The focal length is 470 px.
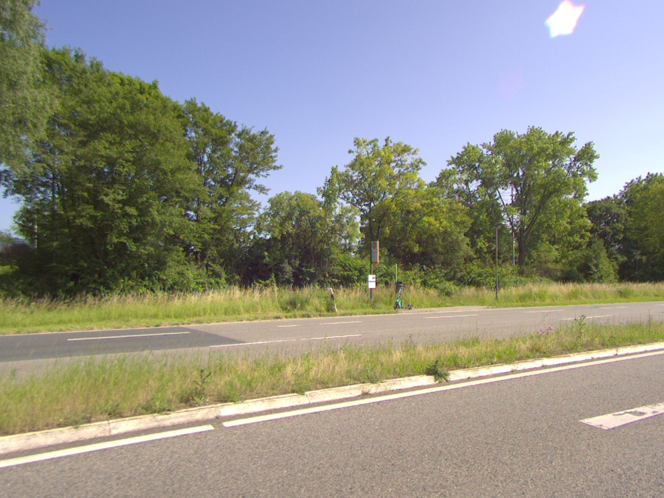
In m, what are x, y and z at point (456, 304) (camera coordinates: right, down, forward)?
(6.66, 2.89, 25.33)

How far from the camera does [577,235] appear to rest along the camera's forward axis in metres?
68.4

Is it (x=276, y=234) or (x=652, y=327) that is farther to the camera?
(x=276, y=234)

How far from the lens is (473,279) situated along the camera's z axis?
43.3m

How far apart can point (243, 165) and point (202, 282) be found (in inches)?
380

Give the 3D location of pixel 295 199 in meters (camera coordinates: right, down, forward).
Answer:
(-2.33, -3.03, 30.00)

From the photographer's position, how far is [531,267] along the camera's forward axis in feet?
164

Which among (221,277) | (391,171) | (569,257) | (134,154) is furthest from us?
(569,257)

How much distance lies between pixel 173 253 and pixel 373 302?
1283 cm

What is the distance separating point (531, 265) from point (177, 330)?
45.0m

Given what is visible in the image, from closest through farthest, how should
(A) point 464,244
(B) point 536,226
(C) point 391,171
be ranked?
(C) point 391,171 → (A) point 464,244 → (B) point 536,226

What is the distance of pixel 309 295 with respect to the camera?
22.1 meters

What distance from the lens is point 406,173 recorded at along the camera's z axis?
36.5 meters

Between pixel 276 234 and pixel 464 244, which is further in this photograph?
pixel 464 244

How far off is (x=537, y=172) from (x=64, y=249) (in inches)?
1623

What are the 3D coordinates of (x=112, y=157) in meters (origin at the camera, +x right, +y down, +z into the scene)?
(-11.07, -4.44, 23.60)

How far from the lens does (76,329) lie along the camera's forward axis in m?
14.3

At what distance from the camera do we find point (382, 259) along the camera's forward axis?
3775 cm

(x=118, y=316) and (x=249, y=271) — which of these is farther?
(x=249, y=271)

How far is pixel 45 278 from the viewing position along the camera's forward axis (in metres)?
24.2

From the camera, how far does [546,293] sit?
3107 cm

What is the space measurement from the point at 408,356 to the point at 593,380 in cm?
248

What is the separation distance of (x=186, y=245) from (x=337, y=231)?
10.4 m
